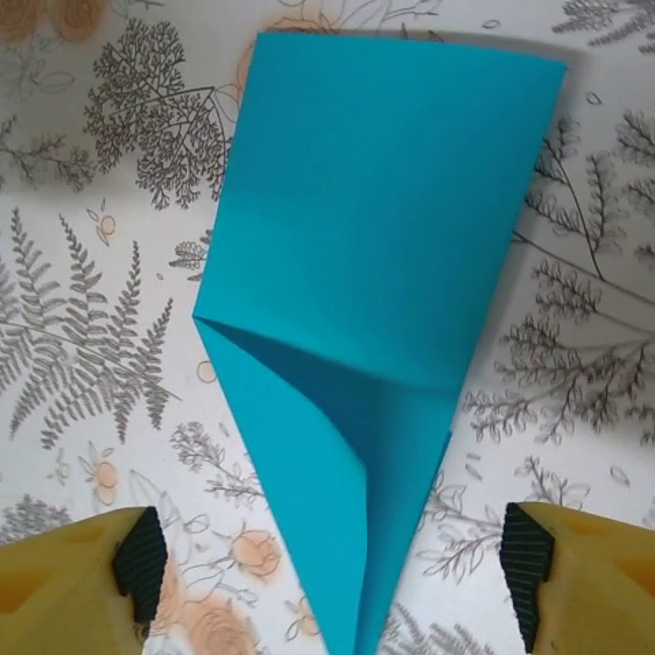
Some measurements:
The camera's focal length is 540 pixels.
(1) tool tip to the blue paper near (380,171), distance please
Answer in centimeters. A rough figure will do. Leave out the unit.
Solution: 11
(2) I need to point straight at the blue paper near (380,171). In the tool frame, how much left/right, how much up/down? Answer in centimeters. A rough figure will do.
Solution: 2 right; 5 up
